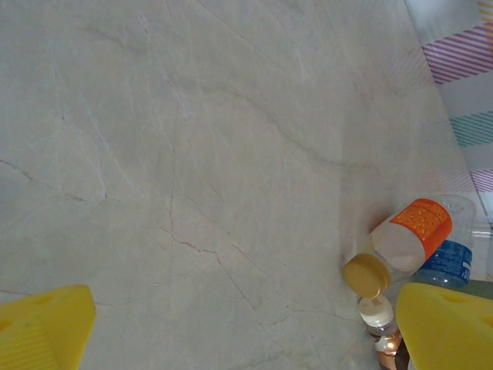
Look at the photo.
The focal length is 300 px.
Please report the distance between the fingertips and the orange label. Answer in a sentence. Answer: The separation between the fingertips and the orange label measures 12.3 in.
